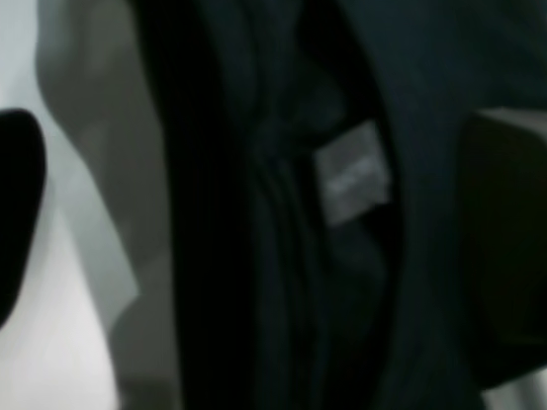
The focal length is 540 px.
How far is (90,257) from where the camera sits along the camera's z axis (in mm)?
145

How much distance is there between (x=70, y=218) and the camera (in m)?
0.143

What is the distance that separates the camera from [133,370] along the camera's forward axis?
0.487 ft

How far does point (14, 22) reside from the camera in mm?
138

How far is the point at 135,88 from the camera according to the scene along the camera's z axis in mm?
157

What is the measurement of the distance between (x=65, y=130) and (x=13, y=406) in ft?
0.227

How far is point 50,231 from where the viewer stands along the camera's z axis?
0.458ft

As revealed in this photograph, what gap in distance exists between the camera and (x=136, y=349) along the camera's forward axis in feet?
0.492

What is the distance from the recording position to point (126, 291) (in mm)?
150

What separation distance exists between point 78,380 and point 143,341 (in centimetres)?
1.9

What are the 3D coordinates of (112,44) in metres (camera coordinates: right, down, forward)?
(-0.048, -0.048, 0.154)

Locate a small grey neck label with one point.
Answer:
[352,175]

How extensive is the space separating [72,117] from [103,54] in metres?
0.022

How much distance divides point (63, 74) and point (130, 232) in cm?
4.8

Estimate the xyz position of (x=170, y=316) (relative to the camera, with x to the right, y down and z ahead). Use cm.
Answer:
(-2.9, 3.1, 15.6)
